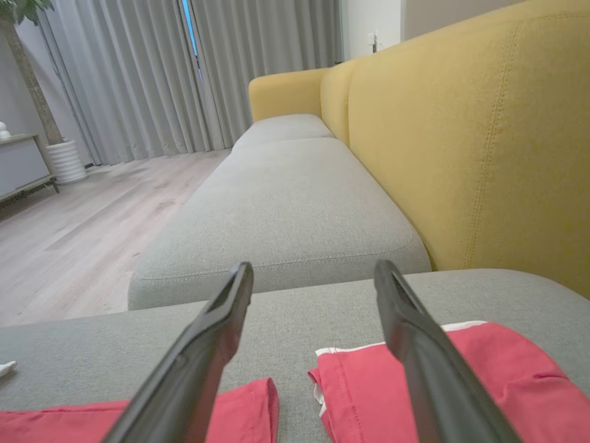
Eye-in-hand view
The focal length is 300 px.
- Checking: how far is pixel <109, 87> from my camera right now?
a. 3377 millimetres b. 1655 millimetres c. 398 millimetres d. 811 millimetres
- a. 3377 millimetres
- Now determine: pixel <157, 192> or pixel <208, 90>, which is farther from the camera?
a. pixel <208, 90> b. pixel <157, 192>
- a. pixel <208, 90>
- How far away from the viewer does pixel <462, 187> sit?
a. 465 millimetres b. 239 millimetres
- a. 465 millimetres
- Tell me the distance from the viewpoint to pixel <471, 127>.
a. 53 millimetres b. 433 millimetres c. 107 millimetres d. 215 millimetres
- b. 433 millimetres
- What's the 3D distance pixel <367, 427> to pixel <109, 87>?
a. 4095 millimetres b. 879 millimetres c. 8838 millimetres d. 1897 millimetres
- a. 4095 millimetres
- For this image, determine the depth of pixel <367, 427>.
a. 173 millimetres b. 290 millimetres
- a. 173 millimetres
- Please estimate how far pixel <157, 192> lies from pixel <471, 127>.
a. 2238 millimetres b. 3850 millimetres c. 6624 millimetres d. 1300 millimetres
- a. 2238 millimetres
